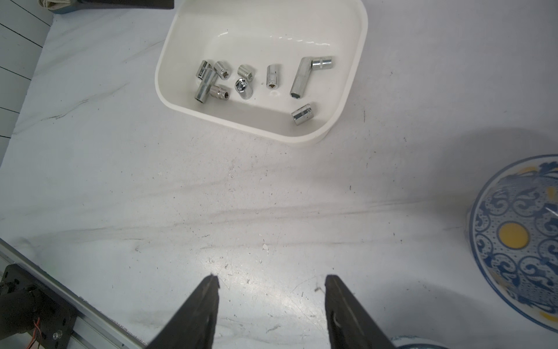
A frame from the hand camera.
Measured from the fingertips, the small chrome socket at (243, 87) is 0.25 m away.
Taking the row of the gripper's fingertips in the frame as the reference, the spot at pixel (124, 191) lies above it.
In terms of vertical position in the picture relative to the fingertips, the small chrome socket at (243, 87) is further up.
